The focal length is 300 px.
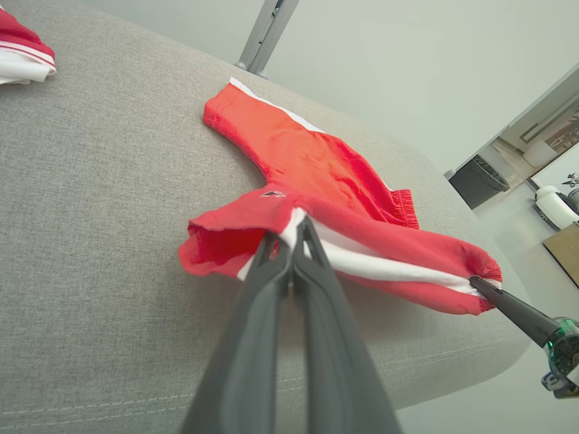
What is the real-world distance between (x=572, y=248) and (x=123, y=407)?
292.3 cm

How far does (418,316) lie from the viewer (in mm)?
349

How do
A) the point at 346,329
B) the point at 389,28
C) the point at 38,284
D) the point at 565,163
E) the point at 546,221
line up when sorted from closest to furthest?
the point at 346,329
the point at 38,284
the point at 389,28
the point at 546,221
the point at 565,163

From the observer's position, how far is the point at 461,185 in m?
1.37

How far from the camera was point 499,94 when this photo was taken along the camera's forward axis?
1.05 metres

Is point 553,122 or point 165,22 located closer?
point 165,22

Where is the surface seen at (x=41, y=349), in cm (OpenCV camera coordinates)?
(-14.0, 7.5, 15.9)

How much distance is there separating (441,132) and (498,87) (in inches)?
9.09

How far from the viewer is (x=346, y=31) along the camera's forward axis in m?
0.81

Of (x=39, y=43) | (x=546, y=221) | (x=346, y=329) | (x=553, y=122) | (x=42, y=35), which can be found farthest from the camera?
(x=553, y=122)

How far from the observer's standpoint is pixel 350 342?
0.210 ft

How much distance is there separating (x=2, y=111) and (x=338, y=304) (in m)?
0.28

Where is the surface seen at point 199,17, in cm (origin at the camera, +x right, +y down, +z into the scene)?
(-22.7, -50.8, 71.7)

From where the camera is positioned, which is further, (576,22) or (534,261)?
(534,261)

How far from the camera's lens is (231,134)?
31.8cm

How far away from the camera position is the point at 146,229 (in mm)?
220

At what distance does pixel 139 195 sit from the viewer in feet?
0.76

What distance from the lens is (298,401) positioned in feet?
0.77

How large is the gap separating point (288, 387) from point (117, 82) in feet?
1.07

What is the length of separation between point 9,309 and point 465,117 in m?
1.33

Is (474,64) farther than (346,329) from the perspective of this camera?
Yes

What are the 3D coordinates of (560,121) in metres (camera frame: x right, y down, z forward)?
(3.634, -1.280, 3.847)

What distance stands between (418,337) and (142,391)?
28.7 centimetres
